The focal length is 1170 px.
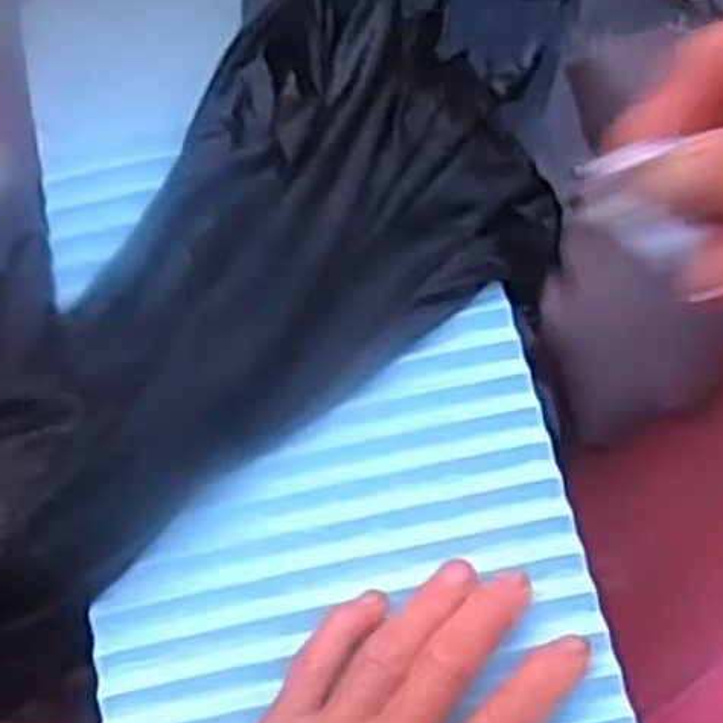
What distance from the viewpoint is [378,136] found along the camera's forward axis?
0.473m

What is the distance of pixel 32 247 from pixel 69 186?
3.1 cm

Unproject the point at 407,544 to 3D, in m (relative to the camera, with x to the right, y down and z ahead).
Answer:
(0.017, 0.069, 0.439)

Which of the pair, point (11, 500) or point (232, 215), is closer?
point (11, 500)

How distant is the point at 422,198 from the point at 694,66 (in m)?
0.177

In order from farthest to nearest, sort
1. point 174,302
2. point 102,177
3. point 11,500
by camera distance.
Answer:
point 102,177, point 174,302, point 11,500

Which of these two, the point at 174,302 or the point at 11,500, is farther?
the point at 174,302

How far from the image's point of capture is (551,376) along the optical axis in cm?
49.7

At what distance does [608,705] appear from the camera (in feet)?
1.327

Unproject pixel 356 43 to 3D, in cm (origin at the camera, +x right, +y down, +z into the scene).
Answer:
(-0.2, -12.9, 47.4)

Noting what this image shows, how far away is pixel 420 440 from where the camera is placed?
45.2cm

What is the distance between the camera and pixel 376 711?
1.243 feet

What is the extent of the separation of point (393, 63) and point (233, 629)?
0.776 ft

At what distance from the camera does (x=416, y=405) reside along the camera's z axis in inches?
17.97

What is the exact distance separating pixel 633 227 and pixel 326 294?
160 mm

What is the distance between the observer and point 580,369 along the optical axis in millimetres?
494

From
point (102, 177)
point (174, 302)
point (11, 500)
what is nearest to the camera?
point (11, 500)

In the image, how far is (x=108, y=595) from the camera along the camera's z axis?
42.5 centimetres

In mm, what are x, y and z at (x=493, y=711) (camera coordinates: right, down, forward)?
(43, 114, 383)

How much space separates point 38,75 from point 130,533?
21.4 cm

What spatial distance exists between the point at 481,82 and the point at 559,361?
4.83 inches

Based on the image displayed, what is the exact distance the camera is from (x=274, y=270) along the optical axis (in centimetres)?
45.6
